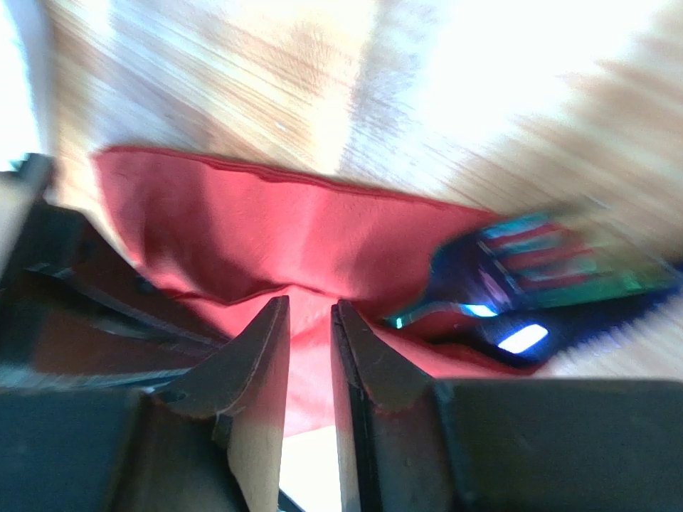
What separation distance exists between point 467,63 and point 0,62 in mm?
246

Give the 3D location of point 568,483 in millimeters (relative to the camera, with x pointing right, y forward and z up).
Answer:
(15, 31, -15)

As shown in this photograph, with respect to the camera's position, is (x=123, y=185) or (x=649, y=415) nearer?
(x=649, y=415)

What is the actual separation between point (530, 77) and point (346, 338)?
6.7 cm

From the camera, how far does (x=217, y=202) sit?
17.7cm

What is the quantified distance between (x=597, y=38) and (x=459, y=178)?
40 millimetres

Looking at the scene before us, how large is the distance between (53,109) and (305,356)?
0.181m

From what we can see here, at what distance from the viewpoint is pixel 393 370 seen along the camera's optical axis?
8.8cm

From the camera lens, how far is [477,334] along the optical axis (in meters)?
0.133

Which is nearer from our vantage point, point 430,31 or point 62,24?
point 430,31

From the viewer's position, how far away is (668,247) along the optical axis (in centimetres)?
9.7

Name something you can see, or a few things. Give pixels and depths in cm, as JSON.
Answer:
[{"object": "green-blue fork", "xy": [462, 272], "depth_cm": 12.6}, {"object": "paper napkin", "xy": [288, 230], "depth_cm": 16.1}]

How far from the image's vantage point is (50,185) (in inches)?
5.84

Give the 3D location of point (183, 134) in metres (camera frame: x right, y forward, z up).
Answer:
(-0.061, 0.172, 0.047)

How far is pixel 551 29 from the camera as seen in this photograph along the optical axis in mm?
88

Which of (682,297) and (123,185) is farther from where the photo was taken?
(123,185)

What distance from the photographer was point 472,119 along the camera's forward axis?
0.105 m

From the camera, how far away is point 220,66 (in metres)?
0.141
